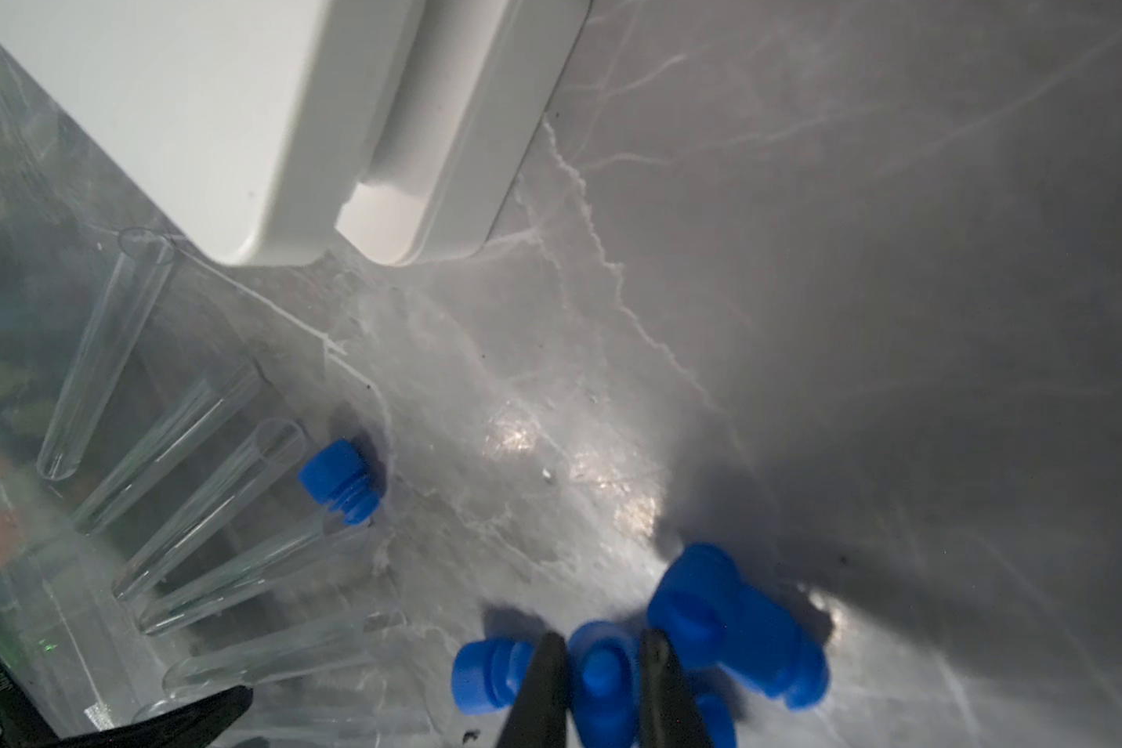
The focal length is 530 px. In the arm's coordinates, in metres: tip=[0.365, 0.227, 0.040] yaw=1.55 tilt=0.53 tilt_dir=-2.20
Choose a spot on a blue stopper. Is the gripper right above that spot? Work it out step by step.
Blue stopper: pixel (599, 684)
Where the gripper would land: (644, 580)
Gap right in the picture: about 0.006 m (as if seen from straight overhead; perspective puts the point's pixel left of the landing spot)
Gap up in the picture: about 0.006 m (as if seen from straight overhead; perspective puts the point's pixel below the landing spot)
Picture right, in the arm's axes = (cos(yaw), sin(yaw)) = (cos(1.55), sin(1.55)) = (0.021, 1.000)
Picture up, in the arm's axes = (-sin(yaw), cos(yaw)) = (-1.000, 0.021)
Move = gap right * picture right + gap up * picture up = 0.006 * (0.021, 1.000) + 0.006 * (-1.000, 0.021) = (-0.006, 0.006) m
New position = tip + move = (0.365, 0.227) + (-0.006, 0.006) = (0.359, 0.233) m
Length of the move = sqrt((-0.006)^2 + 0.006^2) = 0.008 m
Lined up (within 0.02 m)? 0.008 < 0.02, so yes
